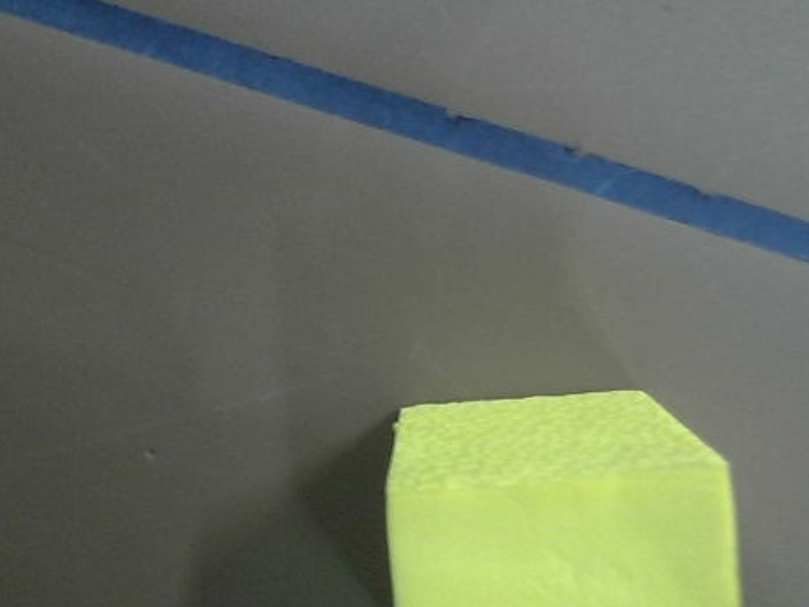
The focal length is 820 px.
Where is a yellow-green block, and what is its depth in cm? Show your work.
Location: (575, 504)
Edges: (387, 502), (732, 502)
Apparent span = 732 - 387 = 345 px
Physical span: about 5.9 cm
Depth = focal length * physical span / apparent span = 820 * 5.9 / 345 = 14.0 cm
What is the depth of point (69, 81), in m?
0.197
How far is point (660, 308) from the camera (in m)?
0.203
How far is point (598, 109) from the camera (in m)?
0.203
